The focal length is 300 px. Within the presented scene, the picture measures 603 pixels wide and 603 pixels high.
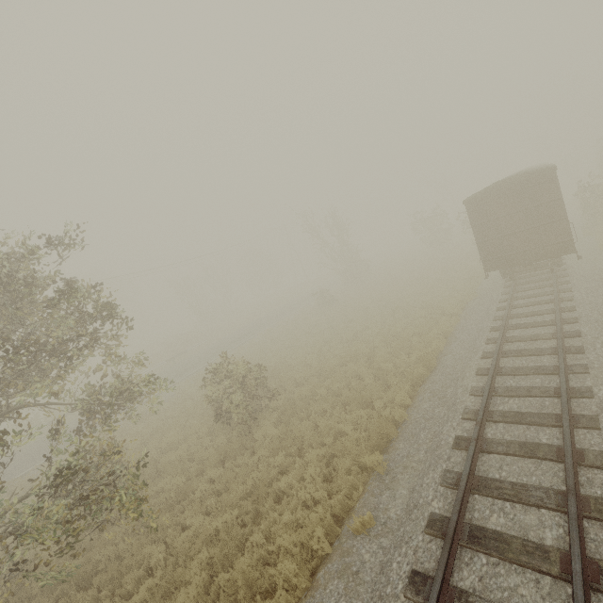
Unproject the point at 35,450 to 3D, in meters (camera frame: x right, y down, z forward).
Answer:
(-17.45, 9.79, 19.77)

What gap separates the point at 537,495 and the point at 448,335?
8758mm

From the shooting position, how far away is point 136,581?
7.20 metres

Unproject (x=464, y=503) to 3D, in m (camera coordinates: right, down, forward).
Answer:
(2.90, 3.60, 5.38)

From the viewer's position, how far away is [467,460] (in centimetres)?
602

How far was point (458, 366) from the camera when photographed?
10109mm

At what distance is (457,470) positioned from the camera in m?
6.16

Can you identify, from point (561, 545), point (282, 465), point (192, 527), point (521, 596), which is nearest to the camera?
point (521, 596)

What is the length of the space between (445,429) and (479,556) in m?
3.07

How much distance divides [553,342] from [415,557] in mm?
7712

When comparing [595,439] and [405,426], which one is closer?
[595,439]

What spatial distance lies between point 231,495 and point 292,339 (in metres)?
14.7

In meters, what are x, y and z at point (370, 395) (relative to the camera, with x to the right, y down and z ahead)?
(2.56, 3.46, 11.13)

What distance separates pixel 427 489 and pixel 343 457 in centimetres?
302

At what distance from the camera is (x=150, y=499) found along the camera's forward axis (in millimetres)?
9852

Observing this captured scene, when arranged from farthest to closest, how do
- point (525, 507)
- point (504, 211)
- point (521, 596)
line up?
point (504, 211)
point (525, 507)
point (521, 596)

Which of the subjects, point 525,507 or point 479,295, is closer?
point 525,507

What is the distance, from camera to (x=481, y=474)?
5883 mm

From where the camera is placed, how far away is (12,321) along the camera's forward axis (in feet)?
24.7

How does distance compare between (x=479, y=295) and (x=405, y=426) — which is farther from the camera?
(x=479, y=295)

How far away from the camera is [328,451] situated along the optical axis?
29.6 ft

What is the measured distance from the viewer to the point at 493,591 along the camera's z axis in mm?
4145
